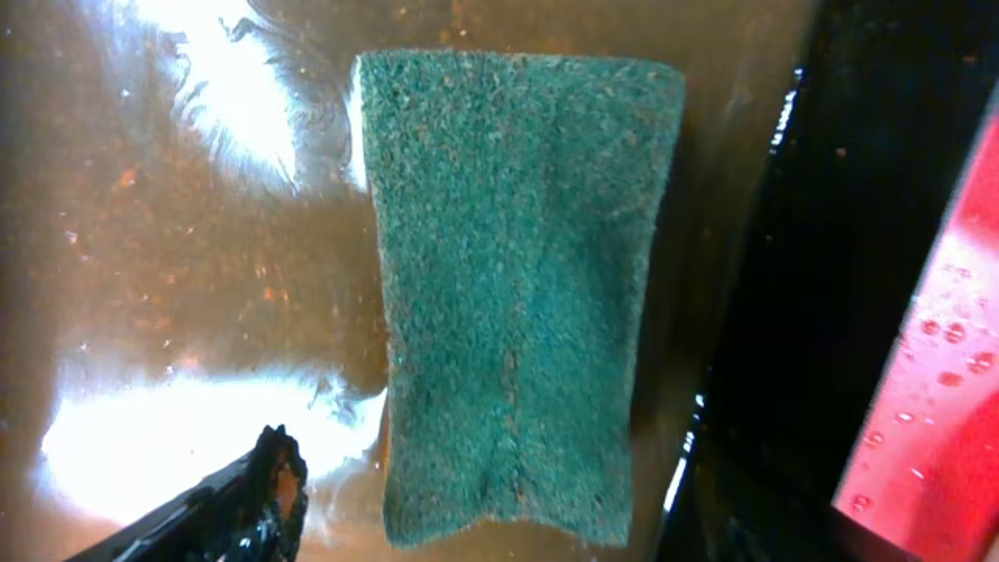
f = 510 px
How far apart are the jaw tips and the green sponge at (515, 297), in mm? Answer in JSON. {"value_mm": 31}
